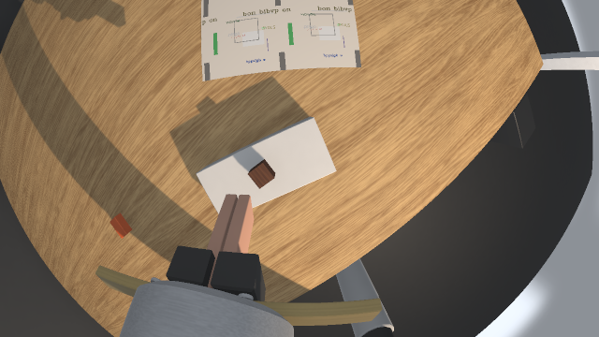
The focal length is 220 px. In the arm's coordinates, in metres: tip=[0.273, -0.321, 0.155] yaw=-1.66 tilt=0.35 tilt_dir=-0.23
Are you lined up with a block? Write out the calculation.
Block: pixel (261, 173)
Where the gripper would land: (259, 166)
Gap right in the image: about 0.003 m
Gap up in the image: about -0.008 m
Image right, in the arm's axes = (cos(yaw), sin(yaw)) = (cos(-1.66), sin(-1.66)) = (-0.089, -0.996)
Image up, in the arm's axes = (-sin(yaw), cos(yaw)) = (0.996, -0.089)
Move = gap right * image right + gap up * image up = 0.003 * (-0.089, -0.996) + (-0.008) * (0.996, -0.089) = (-0.008, -0.002) m
Goal = tip + move = (0.273, -0.321) + (-0.008, -0.002) = (0.265, -0.323) m
Length of the move = sqrt((-0.008)^2 + (-0.002)^2) = 0.008 m
Lined up (within 0.02 m)? 0.008 < 0.02, so yes
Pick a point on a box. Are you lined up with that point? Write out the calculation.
Box: pixel (284, 154)
Where the gripper would land: (259, 166)
Gap right in the image: about 0.025 m
Gap up in the image: about 0.008 m
Image right, in the arm's axes = (cos(yaw), sin(yaw)) = (cos(-1.66), sin(-1.66)) = (-0.089, -0.996)
Image up, in the arm's axes = (-sin(yaw), cos(yaw)) = (0.996, -0.089)
Move = gap right * image right + gap up * image up = 0.025 * (-0.089, -0.996) + 0.008 * (0.996, -0.089) = (0.006, -0.026) m
Goal = tip + move = (0.273, -0.321) + (0.006, -0.026) = (0.279, -0.347) m
Length of the move = sqrt(0.006^2 + (-0.026)^2) = 0.027 m
Lined up (within 0.02 m)? 0.027 >= 0.02, so no
